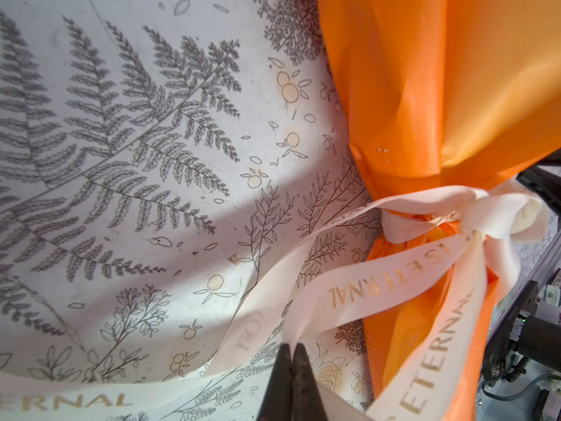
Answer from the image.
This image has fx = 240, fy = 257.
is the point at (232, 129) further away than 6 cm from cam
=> yep
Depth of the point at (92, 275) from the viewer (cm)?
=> 10.4 cm from the camera.
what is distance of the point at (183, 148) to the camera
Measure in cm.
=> Approximately 11.5 cm.
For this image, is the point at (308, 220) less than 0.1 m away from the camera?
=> nope
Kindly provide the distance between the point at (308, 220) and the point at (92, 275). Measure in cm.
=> Estimated: 11.2 cm.
